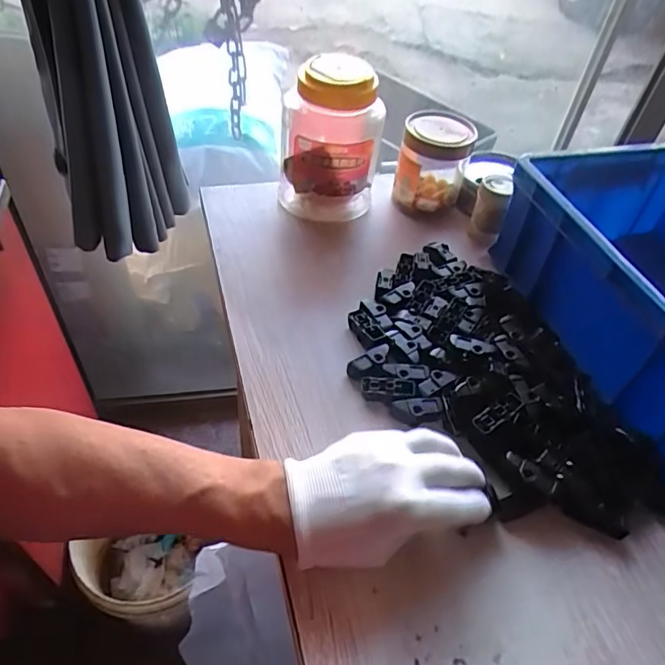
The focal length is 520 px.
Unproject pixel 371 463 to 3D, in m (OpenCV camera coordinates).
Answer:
(0.027, 0.090, 0.360)

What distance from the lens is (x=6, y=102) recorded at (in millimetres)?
768

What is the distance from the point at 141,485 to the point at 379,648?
0.19m

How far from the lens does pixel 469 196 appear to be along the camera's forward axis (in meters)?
0.66

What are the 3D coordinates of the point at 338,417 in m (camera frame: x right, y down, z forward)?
(0.005, 0.076, 0.466)

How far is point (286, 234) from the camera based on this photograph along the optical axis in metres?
0.63

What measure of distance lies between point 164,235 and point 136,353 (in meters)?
0.59

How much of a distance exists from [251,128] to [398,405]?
924 millimetres

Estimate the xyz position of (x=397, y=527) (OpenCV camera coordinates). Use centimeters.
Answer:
(4.2, 12.6, 33.8)

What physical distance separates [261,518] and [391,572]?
101 millimetres

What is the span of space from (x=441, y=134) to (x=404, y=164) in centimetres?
6.1

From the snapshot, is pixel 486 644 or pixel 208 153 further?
pixel 208 153

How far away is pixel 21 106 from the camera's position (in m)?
0.73

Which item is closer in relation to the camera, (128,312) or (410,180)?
(410,180)

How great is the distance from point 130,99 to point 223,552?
1.975 ft

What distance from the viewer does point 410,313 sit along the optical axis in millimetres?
534

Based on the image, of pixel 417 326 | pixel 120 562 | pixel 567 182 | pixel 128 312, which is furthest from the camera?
pixel 128 312

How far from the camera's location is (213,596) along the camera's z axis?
82.3cm

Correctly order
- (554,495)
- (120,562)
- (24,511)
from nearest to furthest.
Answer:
1. (24,511)
2. (554,495)
3. (120,562)

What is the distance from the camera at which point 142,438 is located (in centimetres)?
37.5

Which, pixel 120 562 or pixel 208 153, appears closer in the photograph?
pixel 120 562

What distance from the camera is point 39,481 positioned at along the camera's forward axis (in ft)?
1.11

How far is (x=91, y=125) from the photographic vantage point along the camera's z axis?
543 millimetres
